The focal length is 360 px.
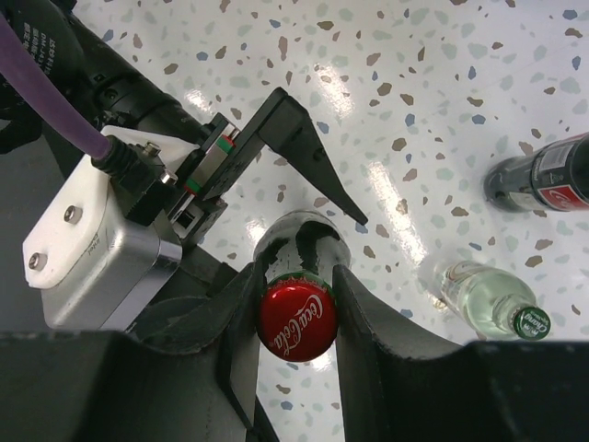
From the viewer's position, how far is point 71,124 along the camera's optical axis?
10.0cm

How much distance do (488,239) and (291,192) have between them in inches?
9.82

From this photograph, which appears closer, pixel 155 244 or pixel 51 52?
pixel 155 244

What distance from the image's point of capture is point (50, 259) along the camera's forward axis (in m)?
0.114

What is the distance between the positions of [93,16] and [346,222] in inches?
17.51

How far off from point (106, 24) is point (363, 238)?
452mm

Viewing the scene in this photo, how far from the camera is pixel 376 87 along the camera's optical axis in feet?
1.473

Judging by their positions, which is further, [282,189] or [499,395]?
[282,189]

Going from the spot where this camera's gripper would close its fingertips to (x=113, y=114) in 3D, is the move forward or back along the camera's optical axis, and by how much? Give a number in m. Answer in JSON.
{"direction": "forward", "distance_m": 0.031}

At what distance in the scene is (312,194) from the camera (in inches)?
18.17

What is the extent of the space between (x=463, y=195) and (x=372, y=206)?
0.111 meters

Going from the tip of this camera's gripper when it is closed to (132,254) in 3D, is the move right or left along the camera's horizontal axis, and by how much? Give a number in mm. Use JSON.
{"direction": "left", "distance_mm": 50}

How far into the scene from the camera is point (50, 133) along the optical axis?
49.4 centimetres

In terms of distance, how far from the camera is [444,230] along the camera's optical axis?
44.5cm

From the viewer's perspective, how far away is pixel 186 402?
0.030m

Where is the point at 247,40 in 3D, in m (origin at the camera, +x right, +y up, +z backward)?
(-0.071, 0.240, -0.466)

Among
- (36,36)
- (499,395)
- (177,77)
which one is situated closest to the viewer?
(499,395)

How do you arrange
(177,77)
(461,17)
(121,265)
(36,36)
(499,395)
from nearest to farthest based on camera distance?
(499,395) → (121,265) → (36,36) → (461,17) → (177,77)

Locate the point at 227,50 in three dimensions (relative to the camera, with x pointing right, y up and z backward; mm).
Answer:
(-97, 230, -469)

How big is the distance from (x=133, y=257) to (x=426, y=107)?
0.420 m

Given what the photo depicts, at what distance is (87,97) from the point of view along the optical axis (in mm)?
178

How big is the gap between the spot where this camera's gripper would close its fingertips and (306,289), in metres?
0.041

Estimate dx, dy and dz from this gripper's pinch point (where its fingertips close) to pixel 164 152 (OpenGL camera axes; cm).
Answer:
(-5.8, 5.0, -0.8)

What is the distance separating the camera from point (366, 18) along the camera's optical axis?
1.470 feet

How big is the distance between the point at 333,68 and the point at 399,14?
10.4cm

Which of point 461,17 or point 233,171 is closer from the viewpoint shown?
point 233,171

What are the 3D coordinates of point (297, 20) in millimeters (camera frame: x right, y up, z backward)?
(-5, 262, -458)
